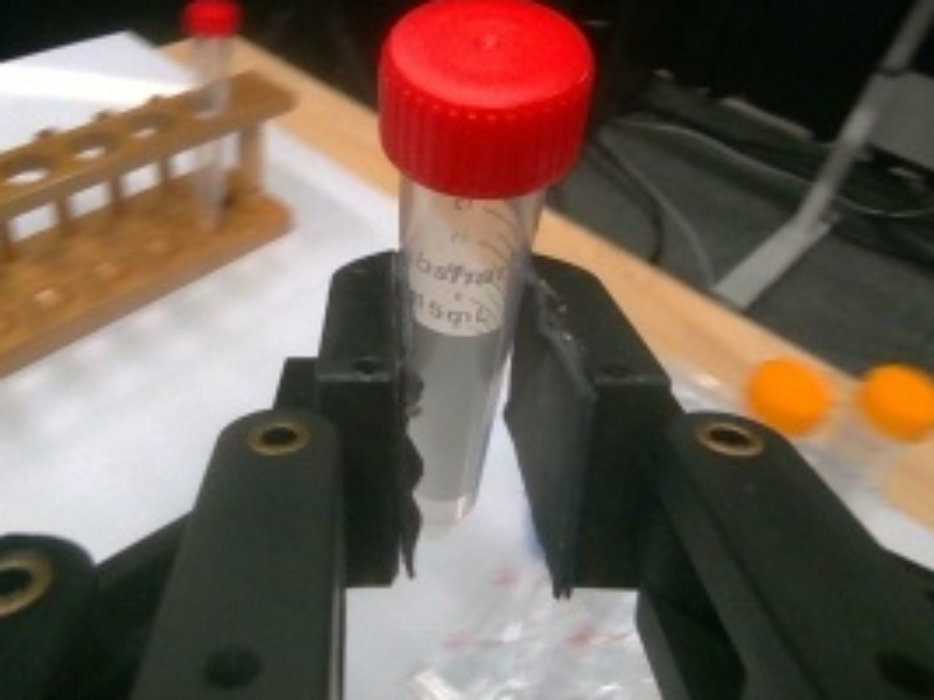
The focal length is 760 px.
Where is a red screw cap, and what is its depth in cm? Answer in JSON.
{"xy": [484, 61], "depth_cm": 5.8}
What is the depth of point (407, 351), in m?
0.089
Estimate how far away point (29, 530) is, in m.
0.282
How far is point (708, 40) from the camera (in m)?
2.014
